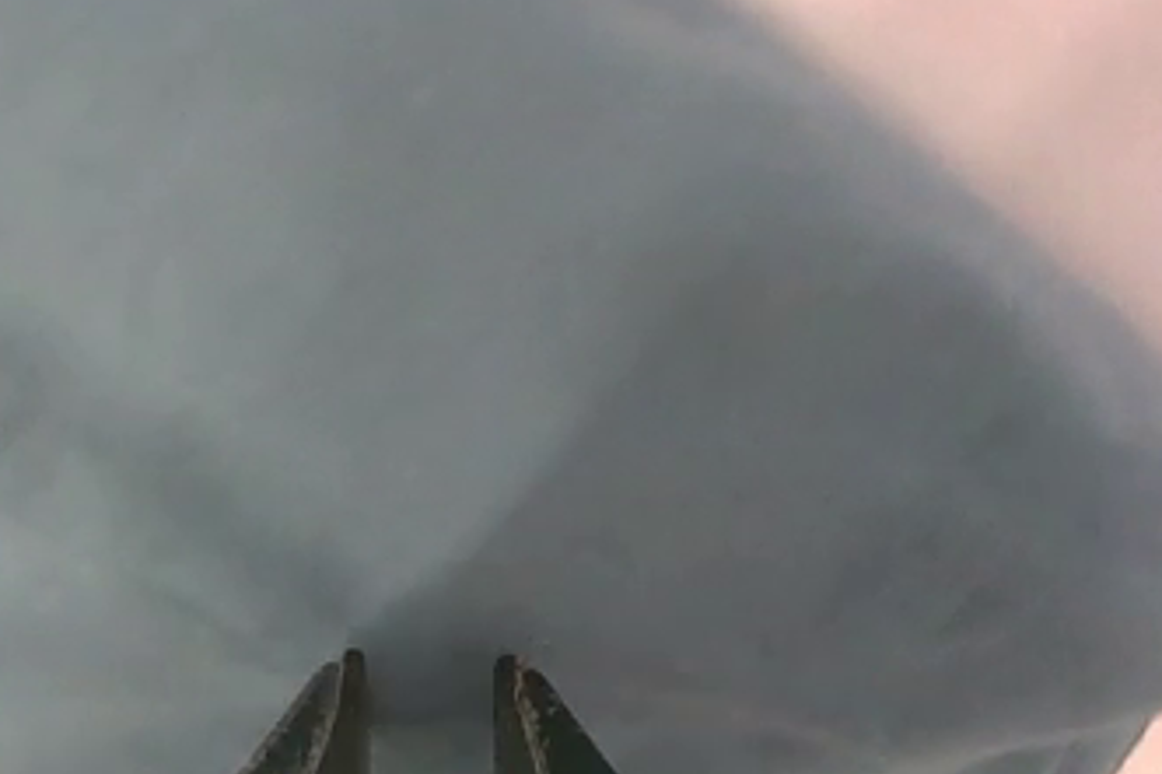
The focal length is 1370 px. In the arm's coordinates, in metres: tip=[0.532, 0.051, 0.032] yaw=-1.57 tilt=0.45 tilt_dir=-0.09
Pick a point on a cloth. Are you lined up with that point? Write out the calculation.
Cloth: pixel (36, 208)
Where the gripper would land: (425, 662)
Gap right in the picture ≈ -0.038 m
Gap up in the picture ≈ 0.052 m
Picture right, in the arm's axes = (cos(yaw), sin(yaw)) = (cos(-1.57), sin(-1.57)) = (0.001, -1.000)
Picture up, in the arm's axes = (-sin(yaw), cos(yaw)) = (1.000, 0.001)
Move = gap right * picture right + gap up * picture up = -0.038 * (0.001, -1.000) + 0.052 * (1.000, 0.001) = (0.052, 0.038) m
New position = tip + move = (0.532, 0.051) + (0.052, 0.038) = (0.584, 0.089) m
Distance to move = sqrt(0.052^2 + 0.038^2) = 0.064 m
Lined up (within 0.02 m)? 0.064 >= 0.02, so no
